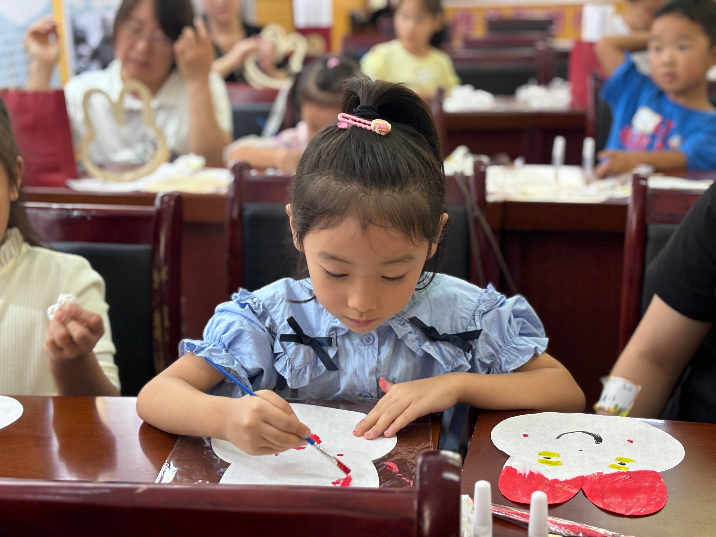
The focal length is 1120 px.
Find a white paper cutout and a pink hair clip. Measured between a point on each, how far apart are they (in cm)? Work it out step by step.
White paper cutout: pixel (310, 456), depth ≈ 101.7 cm
Pink hair clip: pixel (363, 124), depth ≈ 111.5 cm
Gap in the image plane ≈ 31.8 cm
Depth gap = 111.5 - 101.7 = 9.8 cm
Distance = sqrt(gap in the image plane^2 + depth gap^2) = sqrt(31.8^2 + 9.8^2) = 33.3 cm
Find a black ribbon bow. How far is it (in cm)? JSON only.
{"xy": [447, 337], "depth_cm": 120.1}
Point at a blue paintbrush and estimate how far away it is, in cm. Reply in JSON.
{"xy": [307, 439], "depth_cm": 99.9}
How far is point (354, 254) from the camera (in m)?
1.077
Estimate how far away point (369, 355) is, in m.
1.209
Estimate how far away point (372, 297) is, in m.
1.080
